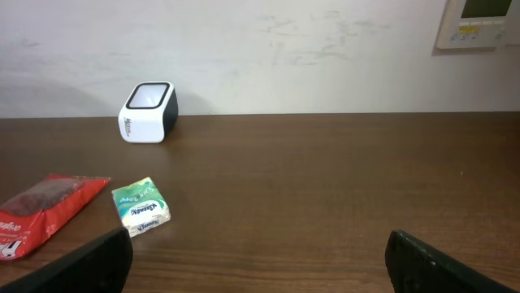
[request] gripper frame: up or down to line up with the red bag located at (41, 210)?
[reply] Down.
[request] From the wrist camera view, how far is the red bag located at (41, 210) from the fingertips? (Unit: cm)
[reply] 34.0 cm.
